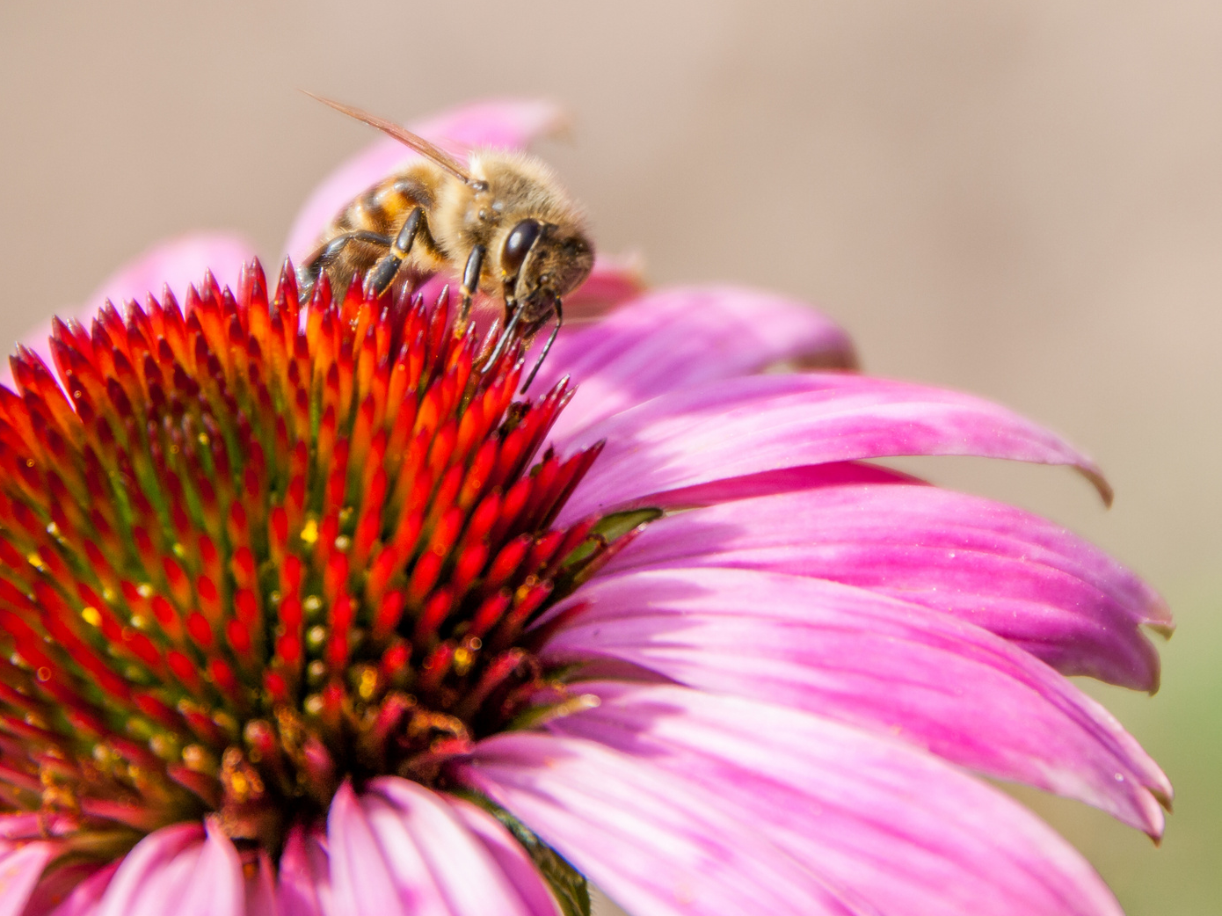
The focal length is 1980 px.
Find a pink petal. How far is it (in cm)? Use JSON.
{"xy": [869, 674], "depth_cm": 7.8}
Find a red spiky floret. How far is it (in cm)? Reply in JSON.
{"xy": [220, 564], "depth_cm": 8.3}
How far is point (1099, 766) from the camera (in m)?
0.08
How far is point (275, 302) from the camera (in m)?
0.10
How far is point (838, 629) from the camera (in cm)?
7.9
